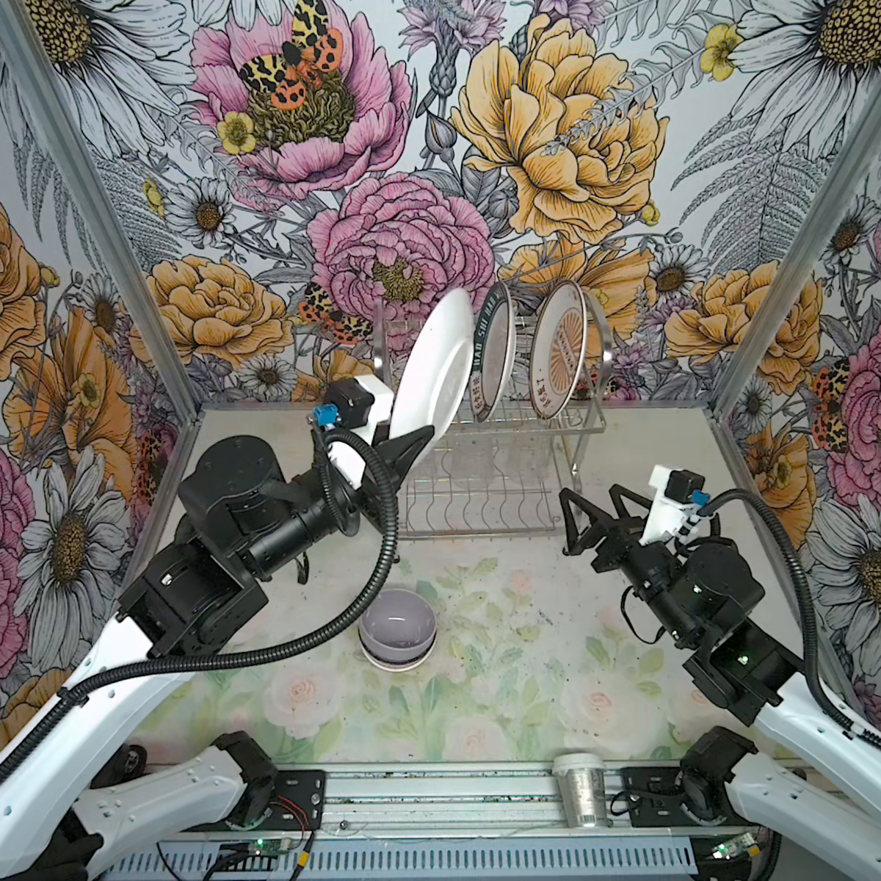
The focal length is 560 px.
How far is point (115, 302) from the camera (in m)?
1.011
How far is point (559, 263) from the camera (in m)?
1.032
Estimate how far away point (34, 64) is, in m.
0.764
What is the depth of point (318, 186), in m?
0.933
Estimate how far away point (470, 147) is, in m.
0.885
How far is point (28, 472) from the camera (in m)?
0.784
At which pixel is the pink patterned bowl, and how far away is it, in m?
(385, 666), 0.807 m
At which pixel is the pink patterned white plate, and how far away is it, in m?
(555, 346), 0.863 m
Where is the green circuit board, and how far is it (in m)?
(262, 847), 0.716 m
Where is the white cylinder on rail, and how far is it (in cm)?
(583, 788), 72.2 cm
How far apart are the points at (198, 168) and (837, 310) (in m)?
1.079
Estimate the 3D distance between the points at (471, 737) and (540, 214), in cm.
85.2
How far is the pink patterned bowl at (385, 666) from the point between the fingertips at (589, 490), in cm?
38.6
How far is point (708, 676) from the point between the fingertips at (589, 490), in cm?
24.9
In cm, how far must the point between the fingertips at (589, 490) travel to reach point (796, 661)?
27.9
